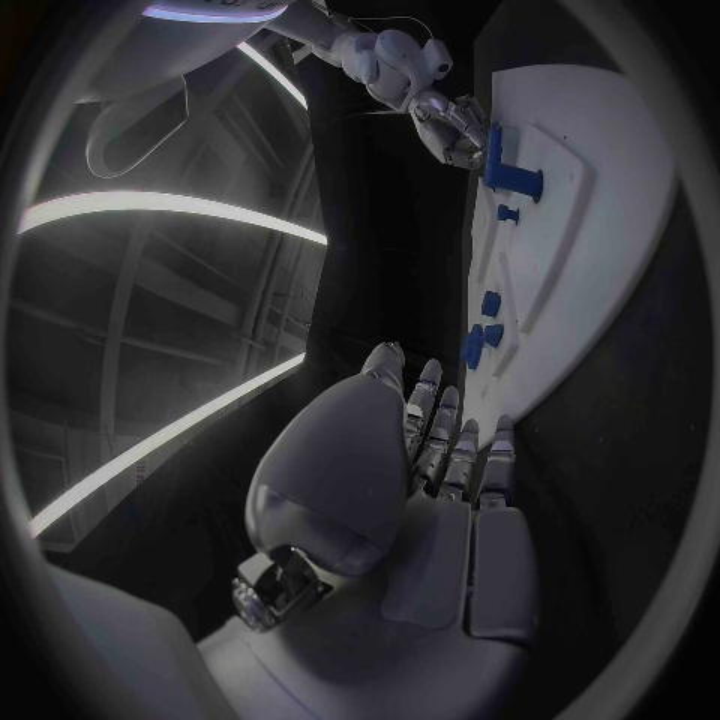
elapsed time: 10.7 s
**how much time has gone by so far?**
10.7 s

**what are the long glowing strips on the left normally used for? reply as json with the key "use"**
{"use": "lighting up a room"}

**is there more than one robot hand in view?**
yes, there are two robot hands in view.

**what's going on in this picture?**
a wrist camera view shows a grey robot hand up close, with another robot hand reaching toward blue parts on a white surface.

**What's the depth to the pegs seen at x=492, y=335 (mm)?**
about 155 mm

